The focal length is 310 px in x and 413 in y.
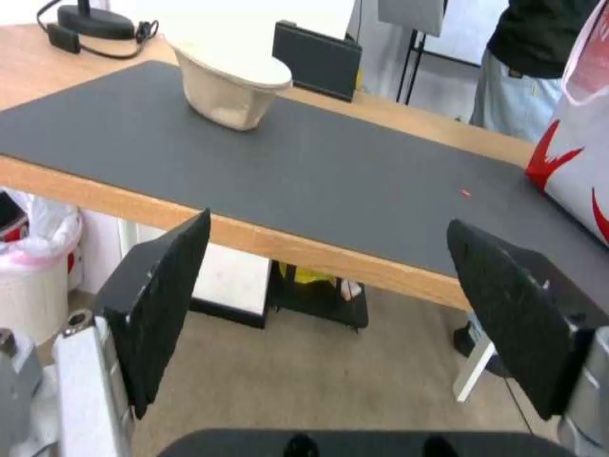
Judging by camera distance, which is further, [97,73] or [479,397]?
[479,397]

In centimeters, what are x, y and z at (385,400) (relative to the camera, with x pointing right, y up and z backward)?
(29.9, -46.1, -112.0)

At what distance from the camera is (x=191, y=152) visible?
0.358m

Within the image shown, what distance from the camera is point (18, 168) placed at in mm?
278

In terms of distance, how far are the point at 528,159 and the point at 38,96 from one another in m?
0.895

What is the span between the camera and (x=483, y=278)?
0.103m

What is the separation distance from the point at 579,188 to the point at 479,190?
0.126 m

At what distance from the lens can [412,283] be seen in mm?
297

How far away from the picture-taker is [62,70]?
0.454m

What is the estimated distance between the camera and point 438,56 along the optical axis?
8.595 feet

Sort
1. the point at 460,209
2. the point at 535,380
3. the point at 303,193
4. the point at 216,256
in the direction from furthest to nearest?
the point at 216,256 → the point at 460,209 → the point at 303,193 → the point at 535,380

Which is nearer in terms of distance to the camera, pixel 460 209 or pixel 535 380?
pixel 535 380

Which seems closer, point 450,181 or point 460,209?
point 460,209

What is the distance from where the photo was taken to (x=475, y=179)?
0.506m

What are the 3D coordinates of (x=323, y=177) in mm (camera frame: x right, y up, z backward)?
(25, 50, -388)

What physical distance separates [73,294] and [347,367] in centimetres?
103.7

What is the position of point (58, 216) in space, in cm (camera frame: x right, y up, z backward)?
(-73.2, 3.2, -91.7)

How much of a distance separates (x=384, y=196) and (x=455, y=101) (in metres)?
2.935

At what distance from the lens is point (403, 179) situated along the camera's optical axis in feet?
1.446

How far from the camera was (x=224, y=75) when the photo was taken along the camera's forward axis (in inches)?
14.51

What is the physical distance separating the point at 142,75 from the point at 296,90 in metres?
0.309

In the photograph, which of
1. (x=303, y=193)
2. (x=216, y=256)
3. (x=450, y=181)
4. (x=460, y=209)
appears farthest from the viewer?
(x=216, y=256)

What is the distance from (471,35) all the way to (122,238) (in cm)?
278.7
